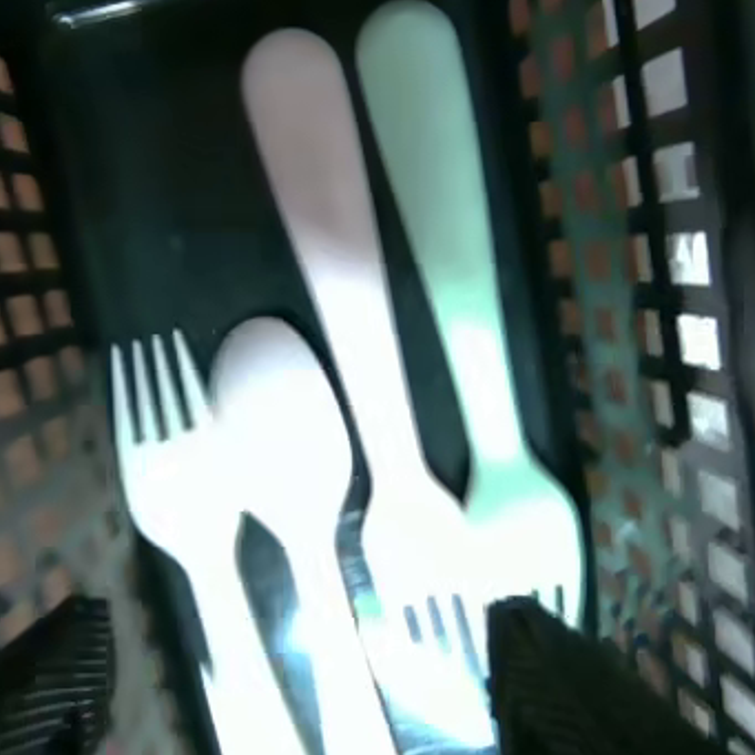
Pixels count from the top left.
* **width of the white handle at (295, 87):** 2 centimeters.
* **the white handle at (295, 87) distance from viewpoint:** 16 centimeters.
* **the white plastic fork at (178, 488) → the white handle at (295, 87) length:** 10 centimeters.
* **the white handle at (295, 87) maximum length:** 11 centimeters.
